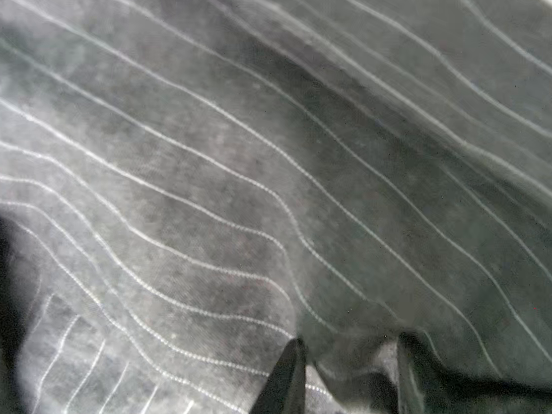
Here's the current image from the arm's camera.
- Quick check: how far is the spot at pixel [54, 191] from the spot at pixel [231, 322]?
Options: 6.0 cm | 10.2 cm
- 6.0 cm
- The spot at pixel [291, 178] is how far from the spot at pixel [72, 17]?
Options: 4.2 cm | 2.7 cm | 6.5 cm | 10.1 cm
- 6.5 cm
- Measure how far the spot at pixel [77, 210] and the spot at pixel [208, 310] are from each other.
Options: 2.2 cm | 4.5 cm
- 4.5 cm
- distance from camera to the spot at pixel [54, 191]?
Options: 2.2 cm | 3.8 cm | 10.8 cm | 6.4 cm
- 10.8 cm
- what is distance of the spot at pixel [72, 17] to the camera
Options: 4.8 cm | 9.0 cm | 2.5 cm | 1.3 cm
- 9.0 cm
